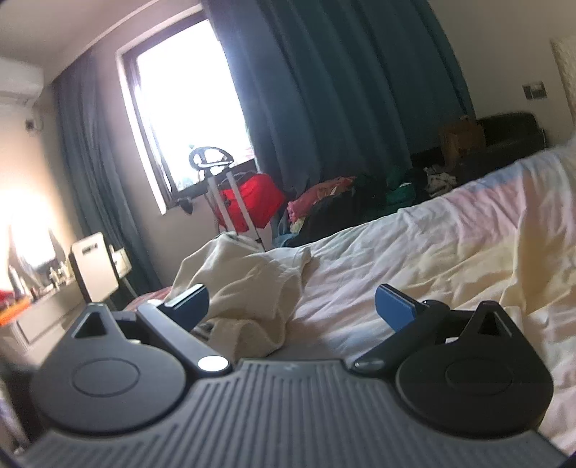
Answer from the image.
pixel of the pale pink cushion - Not found
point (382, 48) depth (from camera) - 1.43 m
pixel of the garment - (248, 287)
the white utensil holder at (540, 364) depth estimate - White utensil holder not visible
